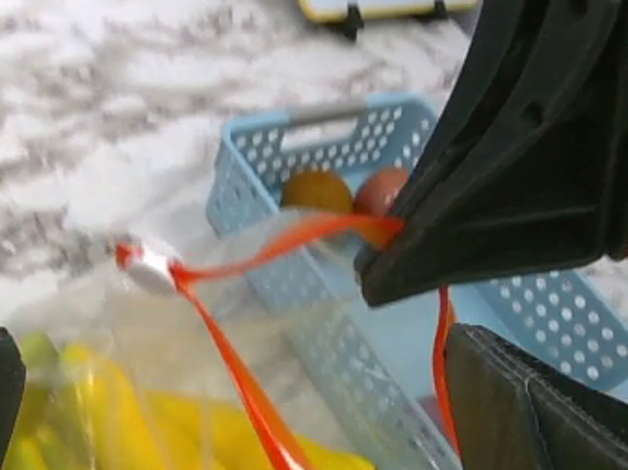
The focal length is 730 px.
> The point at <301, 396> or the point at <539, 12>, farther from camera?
the point at <301, 396>
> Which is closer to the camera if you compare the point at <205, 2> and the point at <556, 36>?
the point at <556, 36>
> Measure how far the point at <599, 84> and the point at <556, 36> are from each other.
0.019 m
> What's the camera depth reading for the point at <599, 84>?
0.212 m
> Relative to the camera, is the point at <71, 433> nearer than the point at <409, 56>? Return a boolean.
true
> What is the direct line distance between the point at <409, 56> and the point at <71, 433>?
0.648 m
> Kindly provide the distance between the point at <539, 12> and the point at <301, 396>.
0.329 m
